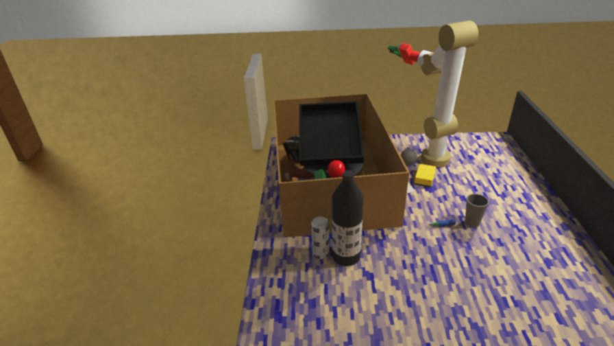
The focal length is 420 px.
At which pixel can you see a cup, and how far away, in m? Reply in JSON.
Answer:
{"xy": [474, 211], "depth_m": 1.351}

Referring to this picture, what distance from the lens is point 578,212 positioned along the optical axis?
4.602 feet

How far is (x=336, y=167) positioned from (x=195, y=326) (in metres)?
1.108

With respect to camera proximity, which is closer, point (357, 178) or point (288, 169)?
point (357, 178)

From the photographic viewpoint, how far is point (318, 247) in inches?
49.94

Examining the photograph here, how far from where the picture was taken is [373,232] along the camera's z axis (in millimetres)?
1393

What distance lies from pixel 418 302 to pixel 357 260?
8.49 inches

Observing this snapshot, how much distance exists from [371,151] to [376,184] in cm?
50.5

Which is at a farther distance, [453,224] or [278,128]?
[278,128]

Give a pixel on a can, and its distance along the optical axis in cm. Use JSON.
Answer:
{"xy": [320, 237], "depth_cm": 124.6}

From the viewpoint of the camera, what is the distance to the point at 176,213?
2639 millimetres

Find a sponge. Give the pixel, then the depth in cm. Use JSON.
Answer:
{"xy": [425, 175], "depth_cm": 159.2}

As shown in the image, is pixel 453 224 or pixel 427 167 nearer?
pixel 453 224

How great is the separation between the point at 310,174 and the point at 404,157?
0.389m

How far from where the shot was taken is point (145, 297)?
82.63 inches

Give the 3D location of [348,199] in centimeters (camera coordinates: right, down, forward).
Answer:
(11.3, 7.2, 114.1)

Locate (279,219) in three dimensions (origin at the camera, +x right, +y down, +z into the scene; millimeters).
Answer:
(-97, 161, 1465)

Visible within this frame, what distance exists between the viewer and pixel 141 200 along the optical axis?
2764 millimetres

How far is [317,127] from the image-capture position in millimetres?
1553

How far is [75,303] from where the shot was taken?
208.2 cm

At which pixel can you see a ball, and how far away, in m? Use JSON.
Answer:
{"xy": [408, 156], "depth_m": 1.672}
